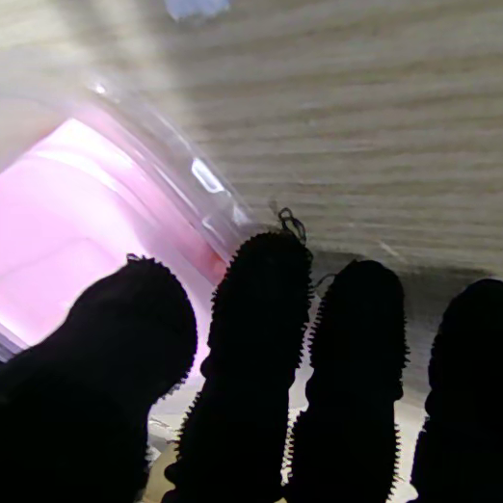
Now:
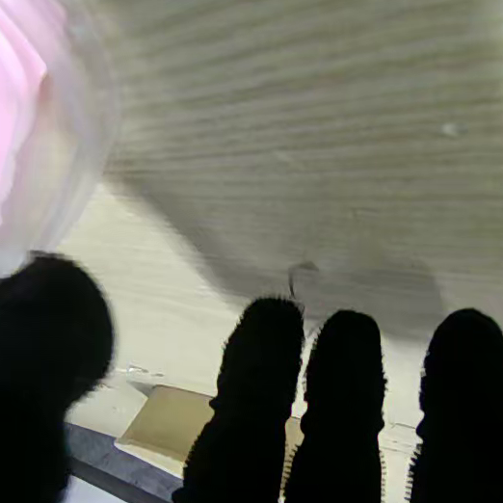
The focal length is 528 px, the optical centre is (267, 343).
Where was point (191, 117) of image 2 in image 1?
[302, 200]
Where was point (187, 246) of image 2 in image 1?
hidden
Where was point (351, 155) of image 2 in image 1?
[465, 259]
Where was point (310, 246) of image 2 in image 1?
hidden
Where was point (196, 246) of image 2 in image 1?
hidden
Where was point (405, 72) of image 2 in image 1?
out of view
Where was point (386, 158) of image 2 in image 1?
out of view
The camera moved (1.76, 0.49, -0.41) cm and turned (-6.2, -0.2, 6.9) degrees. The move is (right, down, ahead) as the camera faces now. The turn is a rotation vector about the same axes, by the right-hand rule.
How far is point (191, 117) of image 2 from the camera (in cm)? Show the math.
Match in image 1: (302, 200)
Lens distortion: small
With the camera's turn undone = (302, 200) rotated by (6.2, 0.2, -6.9) degrees = (284, 133)
Shift in x = 284 − 191 = 93 px
Pixels from centre = 284 − 267 = 17 px
Depth = (focal length × move right − pixels from centre × move ahead) ÷ shift = (528 × 1.76 − 17 × (-0.41)) ÷ 93 = (929.28 − (-6.97)) ÷ 93 = 936.25 ÷ 93 = 10.1 cm
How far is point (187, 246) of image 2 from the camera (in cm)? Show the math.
Match in image 1: hidden, so can't triangulate
Depth ≈ 14.5 cm
